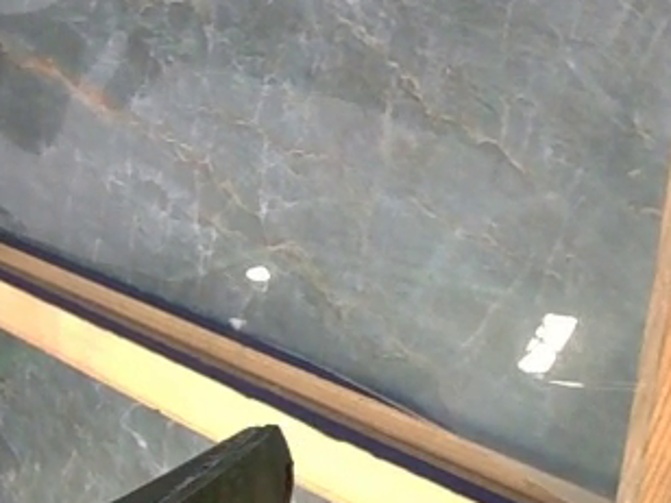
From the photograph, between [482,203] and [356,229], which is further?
[356,229]

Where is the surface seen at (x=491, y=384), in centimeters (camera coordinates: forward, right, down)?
(19.5, 3.3, 2.8)

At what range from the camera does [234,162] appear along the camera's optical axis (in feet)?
0.841

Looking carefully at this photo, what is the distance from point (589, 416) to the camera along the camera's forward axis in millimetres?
176

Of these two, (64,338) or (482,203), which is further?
(64,338)

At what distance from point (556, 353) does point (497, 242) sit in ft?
0.086

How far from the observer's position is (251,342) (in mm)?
256

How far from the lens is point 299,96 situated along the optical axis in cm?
23.5

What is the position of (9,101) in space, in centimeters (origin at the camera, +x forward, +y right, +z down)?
(34.6, -10.2, -4.8)

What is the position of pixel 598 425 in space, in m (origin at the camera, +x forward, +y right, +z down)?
(0.174, 0.050, 0.033)

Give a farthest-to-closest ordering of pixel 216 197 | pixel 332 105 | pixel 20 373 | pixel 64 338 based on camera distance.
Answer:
pixel 20 373 > pixel 64 338 > pixel 216 197 > pixel 332 105

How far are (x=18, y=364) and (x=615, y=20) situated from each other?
0.259m

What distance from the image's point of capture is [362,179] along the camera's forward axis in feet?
0.723

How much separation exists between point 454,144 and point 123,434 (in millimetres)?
161

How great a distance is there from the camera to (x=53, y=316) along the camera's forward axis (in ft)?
0.984

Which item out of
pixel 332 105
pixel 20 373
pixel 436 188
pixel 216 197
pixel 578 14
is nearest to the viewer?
pixel 578 14

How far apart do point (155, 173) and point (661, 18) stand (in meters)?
0.163

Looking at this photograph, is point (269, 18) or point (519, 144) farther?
point (269, 18)

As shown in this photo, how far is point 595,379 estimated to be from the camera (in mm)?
174

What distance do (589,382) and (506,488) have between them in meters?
0.029

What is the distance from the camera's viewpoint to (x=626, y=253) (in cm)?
16.8

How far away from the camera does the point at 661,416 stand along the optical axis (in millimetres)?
143

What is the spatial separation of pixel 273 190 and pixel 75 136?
3.76 inches
